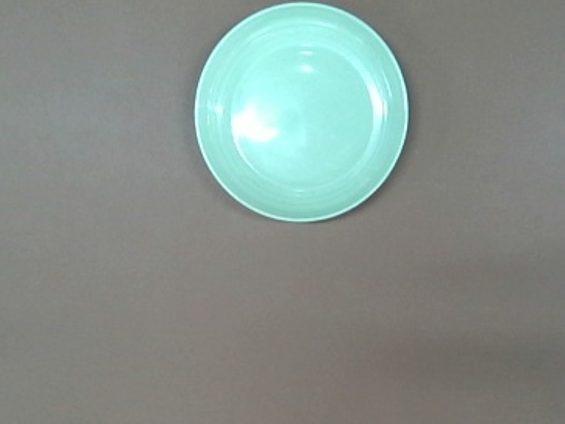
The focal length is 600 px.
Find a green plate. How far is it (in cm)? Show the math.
Location: (301, 93)
Endpoints: (301, 3), (301, 220)
Size in pixels = 220 - 3 = 217 px
Physical size ≈ 19.9 cm
Depth = focal length * physical size / size in pixels = 600 * 19.9 / 217 = 55.0 cm
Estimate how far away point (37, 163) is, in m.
0.604
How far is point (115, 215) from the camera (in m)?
0.608
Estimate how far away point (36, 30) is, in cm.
58.4
